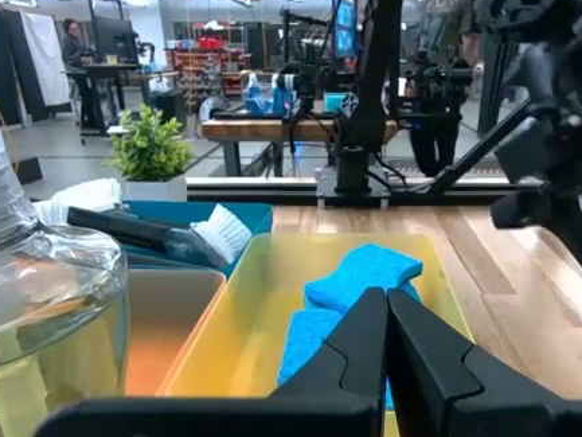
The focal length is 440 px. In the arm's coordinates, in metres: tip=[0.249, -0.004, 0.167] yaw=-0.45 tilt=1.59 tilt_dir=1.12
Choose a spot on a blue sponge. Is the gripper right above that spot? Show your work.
Blue sponge: at (372, 266)
Spot straight below the gripper: below the image
Error right in the image ~ 0.011 m
Error up in the image ~ 0.314 m
Image right, in the arm's axes = (cos(yaw), sin(yaw)) = (cos(-0.45), sin(-0.45)) = (0.900, -0.435)
Image up, in the arm's axes = (-sin(yaw), cos(yaw)) = (0.435, 0.900)
Move = error right * image right + error up * image up = 0.011 * (0.900, -0.435) + 0.314 * (0.435, 0.900) = (0.146, 0.278) m
Goal = tip + move = (0.249, -0.004) + (0.146, 0.278) = (0.395, 0.274) m
Length of the move = sqrt(0.146**2 + 0.278**2) = 0.314 m
Lined up (within 0.02 m)? 0.314 >= 0.02, so no
